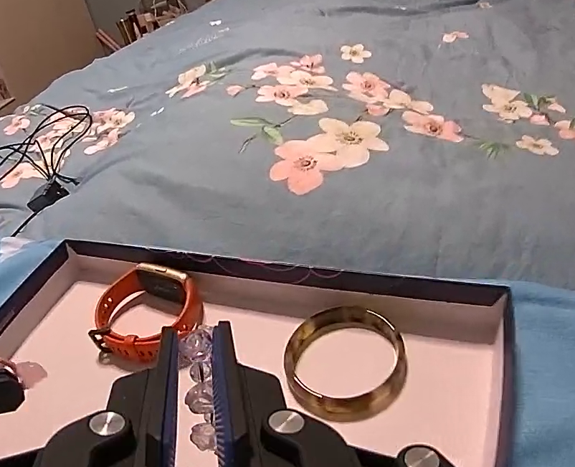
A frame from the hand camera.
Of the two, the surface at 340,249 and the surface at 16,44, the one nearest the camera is the surface at 340,249.
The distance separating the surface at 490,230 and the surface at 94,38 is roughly 2.92 m.
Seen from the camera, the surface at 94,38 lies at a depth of 2.55 m.
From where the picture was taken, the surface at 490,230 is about 0.37 m away.
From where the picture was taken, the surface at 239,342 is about 0.24 m away.
